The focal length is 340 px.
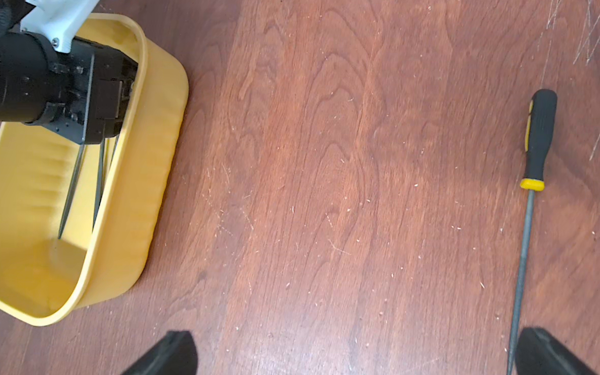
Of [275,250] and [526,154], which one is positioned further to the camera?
[275,250]

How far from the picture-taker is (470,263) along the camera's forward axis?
0.219 m

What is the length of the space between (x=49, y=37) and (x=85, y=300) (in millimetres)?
186

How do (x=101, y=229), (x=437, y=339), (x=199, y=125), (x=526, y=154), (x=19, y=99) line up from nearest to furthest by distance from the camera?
(x=526, y=154), (x=437, y=339), (x=19, y=99), (x=101, y=229), (x=199, y=125)

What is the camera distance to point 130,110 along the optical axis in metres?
0.293

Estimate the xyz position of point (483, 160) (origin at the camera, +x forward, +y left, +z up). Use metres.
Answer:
(0.220, -0.129, 0.017)

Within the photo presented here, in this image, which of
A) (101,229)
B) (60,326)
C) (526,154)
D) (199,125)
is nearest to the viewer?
(526,154)

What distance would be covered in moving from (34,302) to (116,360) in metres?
0.083

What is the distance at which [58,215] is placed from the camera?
16.44 inches

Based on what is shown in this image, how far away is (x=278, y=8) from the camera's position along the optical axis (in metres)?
0.317

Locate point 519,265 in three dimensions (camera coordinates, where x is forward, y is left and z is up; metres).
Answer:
(0.205, -0.143, -0.048)

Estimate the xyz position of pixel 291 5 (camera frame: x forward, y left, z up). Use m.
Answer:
(0.311, 0.006, 0.158)

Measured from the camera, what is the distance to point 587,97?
193 millimetres

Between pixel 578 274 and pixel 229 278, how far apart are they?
0.259 metres

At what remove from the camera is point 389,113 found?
0.256 meters

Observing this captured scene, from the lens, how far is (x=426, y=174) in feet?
0.781

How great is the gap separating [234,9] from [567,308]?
360mm

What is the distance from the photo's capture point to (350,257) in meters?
0.261

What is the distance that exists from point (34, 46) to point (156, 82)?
0.077 m

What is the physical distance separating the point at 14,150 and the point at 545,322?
0.475 m

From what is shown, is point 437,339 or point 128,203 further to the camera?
point 128,203

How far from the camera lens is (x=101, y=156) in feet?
1.289

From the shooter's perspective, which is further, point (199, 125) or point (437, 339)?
point (199, 125)
